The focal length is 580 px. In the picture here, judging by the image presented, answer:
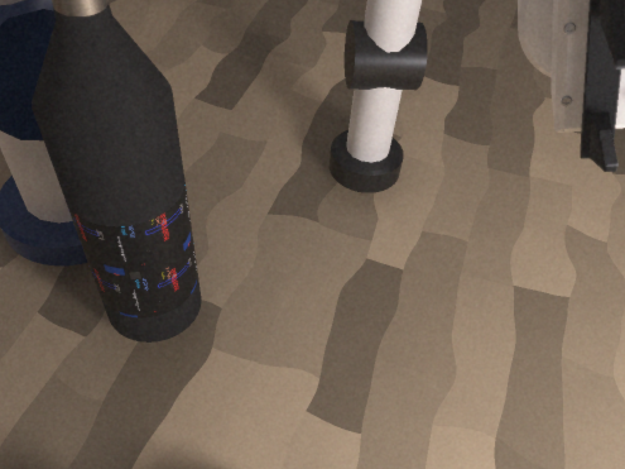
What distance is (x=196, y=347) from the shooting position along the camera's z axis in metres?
0.533

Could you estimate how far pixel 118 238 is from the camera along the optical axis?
42.8cm

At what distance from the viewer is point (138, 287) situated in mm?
472

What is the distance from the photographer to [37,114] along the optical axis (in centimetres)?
37.1

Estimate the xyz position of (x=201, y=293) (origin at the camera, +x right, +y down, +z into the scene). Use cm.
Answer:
(-10.9, 5.9, 57.3)

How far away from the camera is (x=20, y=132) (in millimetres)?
466

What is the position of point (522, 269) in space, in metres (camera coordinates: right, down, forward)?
(0.225, 0.039, 0.621)

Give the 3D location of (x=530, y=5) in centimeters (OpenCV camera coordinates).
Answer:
(11.2, -11.7, 30.3)

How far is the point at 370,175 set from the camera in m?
0.660

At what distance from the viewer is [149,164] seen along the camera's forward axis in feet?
1.287

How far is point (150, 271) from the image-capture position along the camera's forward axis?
0.462m

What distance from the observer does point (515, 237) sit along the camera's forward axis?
0.653 m

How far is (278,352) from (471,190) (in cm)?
32.2
